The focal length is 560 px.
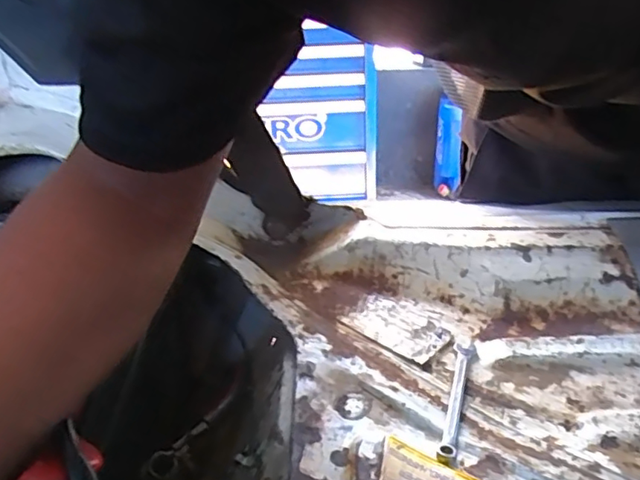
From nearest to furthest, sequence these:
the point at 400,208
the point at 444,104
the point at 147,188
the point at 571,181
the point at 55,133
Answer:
1. the point at 147,188
2. the point at 55,133
3. the point at 571,181
4. the point at 444,104
5. the point at 400,208

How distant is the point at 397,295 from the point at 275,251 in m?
0.141

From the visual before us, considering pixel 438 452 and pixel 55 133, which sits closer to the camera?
pixel 438 452

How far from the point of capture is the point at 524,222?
568 mm

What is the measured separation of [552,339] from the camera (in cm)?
45.3

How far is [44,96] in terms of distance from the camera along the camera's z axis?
1.709ft

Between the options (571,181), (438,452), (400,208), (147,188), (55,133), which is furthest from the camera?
(400,208)

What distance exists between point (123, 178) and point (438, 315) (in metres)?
0.292

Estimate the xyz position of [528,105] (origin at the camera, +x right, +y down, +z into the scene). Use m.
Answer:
(0.197, -0.128, 0.525)

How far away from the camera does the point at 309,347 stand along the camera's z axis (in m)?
0.458

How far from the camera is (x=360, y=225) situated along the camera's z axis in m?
0.561

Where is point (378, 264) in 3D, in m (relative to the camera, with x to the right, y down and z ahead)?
(0.056, 0.023, 0.536)

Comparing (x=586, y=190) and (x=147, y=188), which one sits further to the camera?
(x=586, y=190)

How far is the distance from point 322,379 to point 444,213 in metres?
1.928

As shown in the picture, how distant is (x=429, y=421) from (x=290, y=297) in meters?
0.181

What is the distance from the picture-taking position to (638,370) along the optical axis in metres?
0.427

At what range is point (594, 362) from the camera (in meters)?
0.435

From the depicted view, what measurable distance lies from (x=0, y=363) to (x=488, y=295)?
38.4 centimetres

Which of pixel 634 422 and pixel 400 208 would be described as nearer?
pixel 634 422

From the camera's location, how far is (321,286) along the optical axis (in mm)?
541

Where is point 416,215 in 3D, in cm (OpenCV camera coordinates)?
(40.3, -10.3, 233.3)

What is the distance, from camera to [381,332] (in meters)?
0.481

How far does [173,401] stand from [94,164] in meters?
0.358
